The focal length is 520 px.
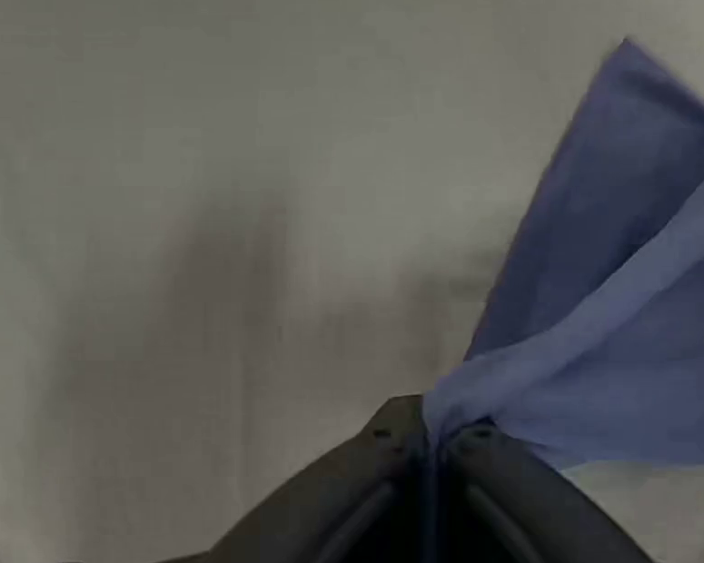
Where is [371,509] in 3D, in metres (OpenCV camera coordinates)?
(0.002, 0.038, 0.082)

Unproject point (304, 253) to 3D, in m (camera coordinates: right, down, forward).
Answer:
(-0.022, -0.013, 0.244)

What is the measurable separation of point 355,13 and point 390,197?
6.34 inches

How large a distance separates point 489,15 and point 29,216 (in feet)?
1.167

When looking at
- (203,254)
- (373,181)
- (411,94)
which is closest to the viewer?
(203,254)

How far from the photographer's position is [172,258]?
23.1 centimetres

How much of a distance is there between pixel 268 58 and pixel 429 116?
106 millimetres

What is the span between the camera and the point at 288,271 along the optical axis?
9.40 inches

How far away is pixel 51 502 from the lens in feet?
0.604

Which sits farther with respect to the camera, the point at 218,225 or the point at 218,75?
the point at 218,75

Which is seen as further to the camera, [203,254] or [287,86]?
[287,86]

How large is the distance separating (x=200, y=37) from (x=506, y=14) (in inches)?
9.88

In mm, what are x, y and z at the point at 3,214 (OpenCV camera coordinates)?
(-174, -25, 221)

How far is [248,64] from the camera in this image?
289mm

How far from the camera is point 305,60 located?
299mm

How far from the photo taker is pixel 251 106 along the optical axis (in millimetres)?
275

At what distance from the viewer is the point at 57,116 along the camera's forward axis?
0.249 meters

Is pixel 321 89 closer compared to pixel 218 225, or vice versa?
pixel 218 225

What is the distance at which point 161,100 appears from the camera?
0.266 m

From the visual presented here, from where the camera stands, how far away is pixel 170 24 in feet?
0.963

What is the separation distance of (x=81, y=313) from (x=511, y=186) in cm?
23.5

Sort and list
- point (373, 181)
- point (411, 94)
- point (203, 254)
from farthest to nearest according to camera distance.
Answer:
point (411, 94) > point (373, 181) > point (203, 254)

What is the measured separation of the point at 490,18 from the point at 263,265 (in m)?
0.282
